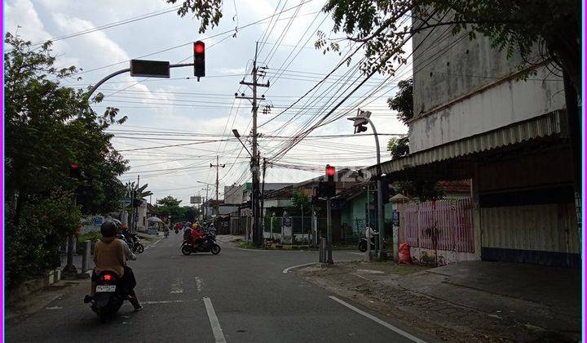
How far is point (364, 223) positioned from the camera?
31.3 metres

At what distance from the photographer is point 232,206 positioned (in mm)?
68938

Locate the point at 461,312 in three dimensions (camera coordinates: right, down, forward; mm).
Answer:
(2927, 2445, 8211)

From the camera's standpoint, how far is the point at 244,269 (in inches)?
603

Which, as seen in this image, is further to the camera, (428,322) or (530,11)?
(428,322)

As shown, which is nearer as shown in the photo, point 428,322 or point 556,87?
point 428,322

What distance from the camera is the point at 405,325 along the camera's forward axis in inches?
290

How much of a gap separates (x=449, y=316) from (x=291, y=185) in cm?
3426

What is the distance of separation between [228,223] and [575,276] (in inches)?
2237

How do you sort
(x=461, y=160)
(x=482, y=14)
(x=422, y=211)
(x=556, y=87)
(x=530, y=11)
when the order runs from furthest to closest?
(x=422, y=211)
(x=461, y=160)
(x=556, y=87)
(x=482, y=14)
(x=530, y=11)

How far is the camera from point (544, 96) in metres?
11.3

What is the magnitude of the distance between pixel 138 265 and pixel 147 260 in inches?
91.0

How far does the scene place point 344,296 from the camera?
10.2 metres

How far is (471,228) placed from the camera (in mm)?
13875

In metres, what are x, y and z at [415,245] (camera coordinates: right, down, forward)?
(4.29, 2.60, 16.61)

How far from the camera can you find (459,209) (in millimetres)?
14445

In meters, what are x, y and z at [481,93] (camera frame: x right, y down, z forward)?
(5.33, -2.21, 13.39)

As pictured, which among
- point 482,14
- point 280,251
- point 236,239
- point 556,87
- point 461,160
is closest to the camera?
point 482,14

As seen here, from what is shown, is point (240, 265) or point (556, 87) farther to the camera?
point (240, 265)

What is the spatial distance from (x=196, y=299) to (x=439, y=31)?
1155cm

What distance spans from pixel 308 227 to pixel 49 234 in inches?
803

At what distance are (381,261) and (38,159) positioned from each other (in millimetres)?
12293

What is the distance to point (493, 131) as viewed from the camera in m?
9.02
